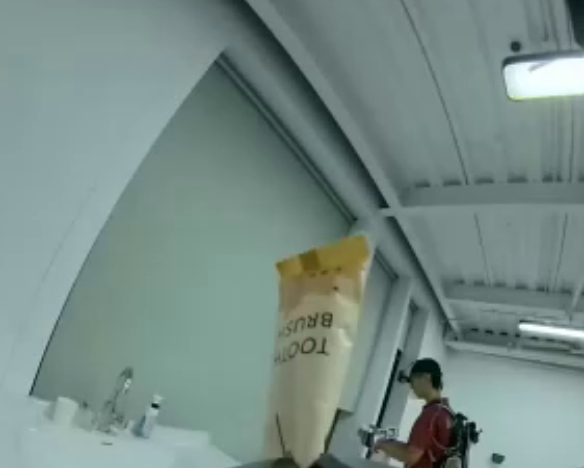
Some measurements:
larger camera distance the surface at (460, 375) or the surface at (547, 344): The surface at (460, 375)
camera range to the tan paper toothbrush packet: 0.4ft
